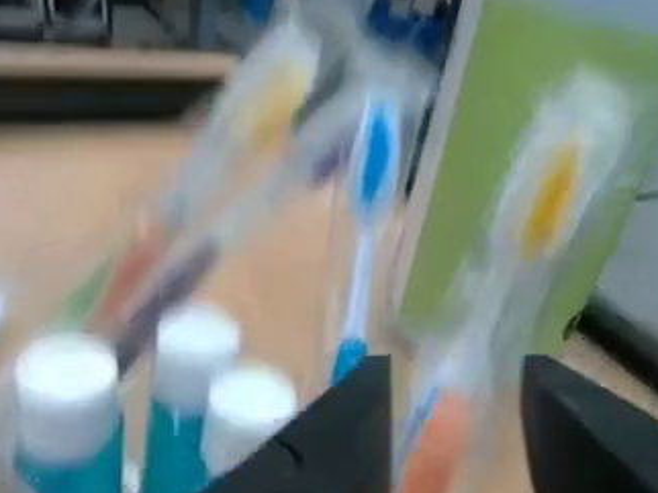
**Question:** Horizontal direction for moving the toothbrush at pixel (372,178) to the white cap at pixel (68,375)? (left/right)
**Answer:** left

**Question:** If someone slid the toothbrush at pixel (372,178) over to the white cap at pixel (68,375), would it travel up or down in the frame?
**Answer:** down

